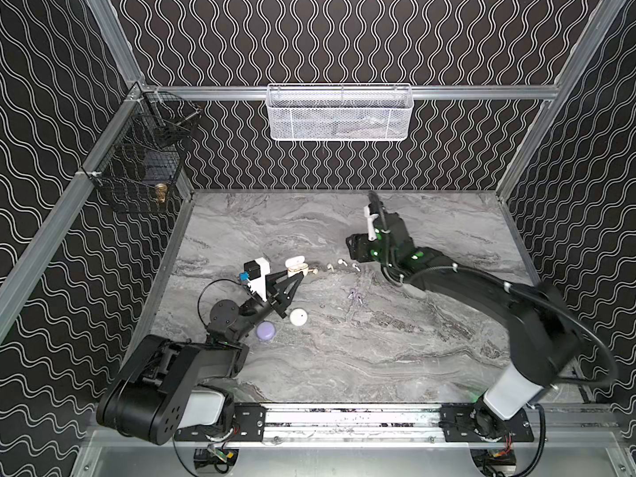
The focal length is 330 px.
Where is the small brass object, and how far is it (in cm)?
(161, 189), 82.8 cm
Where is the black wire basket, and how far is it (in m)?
(139, 162), 0.948 m
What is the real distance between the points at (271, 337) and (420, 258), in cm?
46.6
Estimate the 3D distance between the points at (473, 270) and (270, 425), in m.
0.583
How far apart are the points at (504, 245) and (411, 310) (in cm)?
41.5
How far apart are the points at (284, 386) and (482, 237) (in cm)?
77.8
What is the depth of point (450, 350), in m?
0.872
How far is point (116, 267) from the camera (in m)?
0.861
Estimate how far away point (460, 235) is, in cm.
111.0
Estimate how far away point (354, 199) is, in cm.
121.9
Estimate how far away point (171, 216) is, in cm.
117.5
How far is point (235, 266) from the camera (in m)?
1.034
